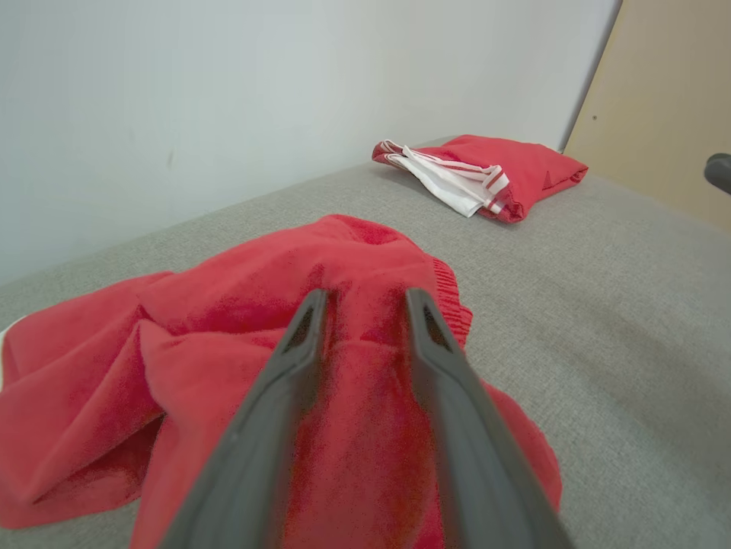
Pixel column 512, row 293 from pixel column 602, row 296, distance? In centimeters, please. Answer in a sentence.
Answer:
A string stretched from pixel column 512, row 293 to pixel column 602, row 296 would measure 8.5cm.
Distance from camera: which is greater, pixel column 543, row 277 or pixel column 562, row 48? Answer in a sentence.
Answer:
Looking at pixel column 543, row 277 and pixel column 562, row 48, the one further back is pixel column 562, row 48.
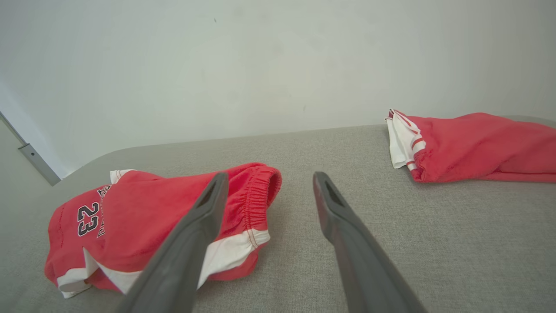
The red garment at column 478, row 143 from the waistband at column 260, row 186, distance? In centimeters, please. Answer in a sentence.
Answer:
A string stretched from the red garment at column 478, row 143 to the waistband at column 260, row 186 would measure 24.1cm.
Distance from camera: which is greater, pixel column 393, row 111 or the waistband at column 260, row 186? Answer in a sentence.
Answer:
Looking at pixel column 393, row 111 and the waistband at column 260, row 186, the one further back is pixel column 393, row 111.
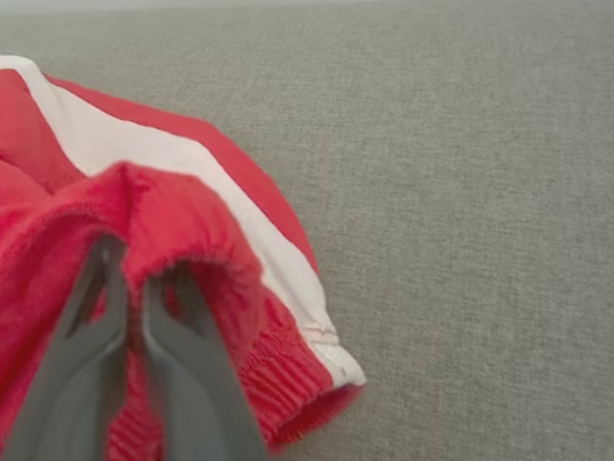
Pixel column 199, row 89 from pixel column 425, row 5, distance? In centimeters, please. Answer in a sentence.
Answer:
A string stretched from pixel column 199, row 89 to pixel column 425, row 5 would measure 14.1cm.
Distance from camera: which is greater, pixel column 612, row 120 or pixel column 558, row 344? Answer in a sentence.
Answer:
Looking at pixel column 612, row 120 and pixel column 558, row 344, the one further back is pixel column 612, row 120.
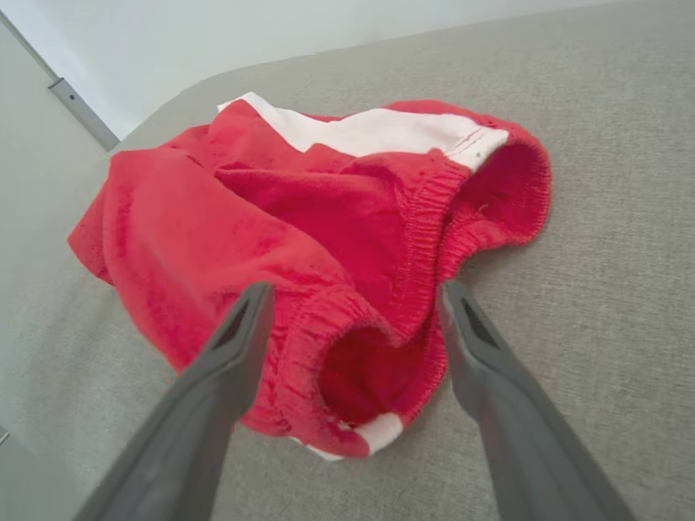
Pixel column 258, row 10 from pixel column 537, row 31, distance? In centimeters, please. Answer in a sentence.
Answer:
A string stretched from pixel column 258, row 10 to pixel column 537, row 31 would measure 49.2cm.
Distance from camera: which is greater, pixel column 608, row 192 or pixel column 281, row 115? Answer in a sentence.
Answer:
Looking at pixel column 608, row 192 and pixel column 281, row 115, the one further back is pixel column 281, row 115.
